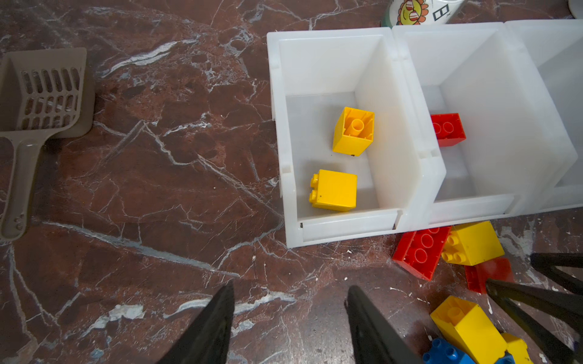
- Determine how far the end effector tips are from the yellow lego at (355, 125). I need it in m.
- Approx. 0.175 m.
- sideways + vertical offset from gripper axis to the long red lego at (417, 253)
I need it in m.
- Right 0.130 m and down 0.067 m.
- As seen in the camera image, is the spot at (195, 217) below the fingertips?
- No.
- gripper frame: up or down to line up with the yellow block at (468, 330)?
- Down.
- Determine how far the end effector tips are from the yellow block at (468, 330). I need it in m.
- Approx. 0.194 m.
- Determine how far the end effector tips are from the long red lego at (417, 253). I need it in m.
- Approx. 0.173 m.
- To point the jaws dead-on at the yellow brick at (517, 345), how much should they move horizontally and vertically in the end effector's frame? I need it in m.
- Right 0.216 m and down 0.130 m.
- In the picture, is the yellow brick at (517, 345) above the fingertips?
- No.
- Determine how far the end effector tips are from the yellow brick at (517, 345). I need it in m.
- Approx. 0.256 m.
